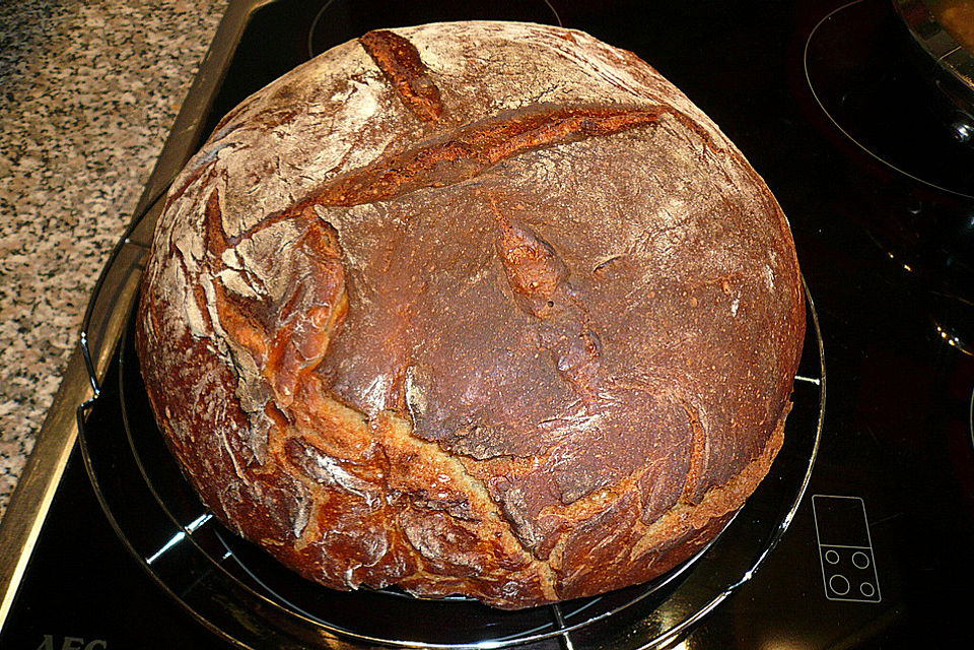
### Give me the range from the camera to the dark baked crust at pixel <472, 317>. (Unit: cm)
I'd estimate 44.6 centimetres.

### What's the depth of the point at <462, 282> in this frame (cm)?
44.9 centimetres, roughly.

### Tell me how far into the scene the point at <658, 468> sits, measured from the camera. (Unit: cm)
Approximately 45.9 centimetres.

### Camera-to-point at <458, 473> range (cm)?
I'd say 44.8 centimetres.

